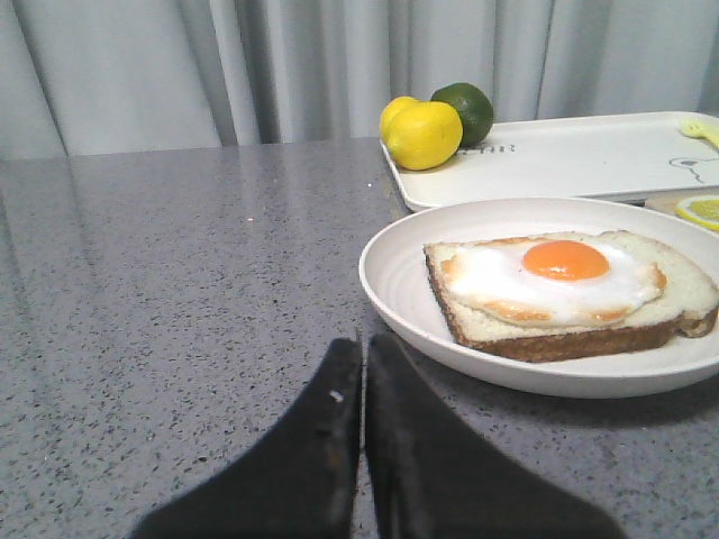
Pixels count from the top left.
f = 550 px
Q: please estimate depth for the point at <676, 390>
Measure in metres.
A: around 0.229 metres
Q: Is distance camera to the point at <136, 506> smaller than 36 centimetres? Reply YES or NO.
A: YES
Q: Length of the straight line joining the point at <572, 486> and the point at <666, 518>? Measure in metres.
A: around 0.028 metres
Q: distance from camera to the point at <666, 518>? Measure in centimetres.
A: around 17.4 centimetres
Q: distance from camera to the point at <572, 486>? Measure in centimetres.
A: around 18.7 centimetres
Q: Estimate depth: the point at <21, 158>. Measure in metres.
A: around 0.685 metres
